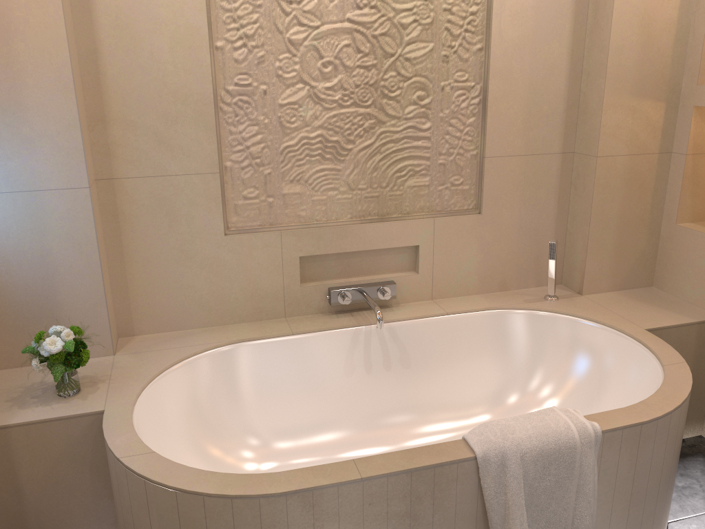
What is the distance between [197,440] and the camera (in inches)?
83.3

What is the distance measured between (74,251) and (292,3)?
1136 mm

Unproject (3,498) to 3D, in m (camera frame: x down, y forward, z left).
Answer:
(0.69, 1.81, 1.03)

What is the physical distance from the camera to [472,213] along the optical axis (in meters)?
2.58

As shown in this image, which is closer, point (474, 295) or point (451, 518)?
point (451, 518)

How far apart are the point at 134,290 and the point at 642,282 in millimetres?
2160

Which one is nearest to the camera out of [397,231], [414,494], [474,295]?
[414,494]

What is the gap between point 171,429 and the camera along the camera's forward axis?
2033 millimetres

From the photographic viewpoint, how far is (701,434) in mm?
2573

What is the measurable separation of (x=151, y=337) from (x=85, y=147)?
0.74 metres

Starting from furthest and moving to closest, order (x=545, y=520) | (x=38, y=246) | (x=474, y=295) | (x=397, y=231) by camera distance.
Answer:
(x=474, y=295)
(x=397, y=231)
(x=38, y=246)
(x=545, y=520)

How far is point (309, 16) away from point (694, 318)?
6.14 feet

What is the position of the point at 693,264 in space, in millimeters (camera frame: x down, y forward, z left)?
(-1, 2524, -1410)

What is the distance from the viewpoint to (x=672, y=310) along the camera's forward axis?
8.14ft

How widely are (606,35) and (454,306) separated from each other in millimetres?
1212

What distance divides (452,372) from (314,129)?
1.11 m

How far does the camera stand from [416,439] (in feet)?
7.75

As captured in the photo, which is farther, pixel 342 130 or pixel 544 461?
pixel 342 130

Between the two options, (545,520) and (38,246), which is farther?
(38,246)

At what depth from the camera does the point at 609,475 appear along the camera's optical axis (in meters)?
1.74

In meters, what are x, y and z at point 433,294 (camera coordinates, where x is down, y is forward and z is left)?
(0.13, 2.63, -0.35)

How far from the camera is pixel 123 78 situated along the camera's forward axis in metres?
2.05

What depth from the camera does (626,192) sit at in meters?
2.57
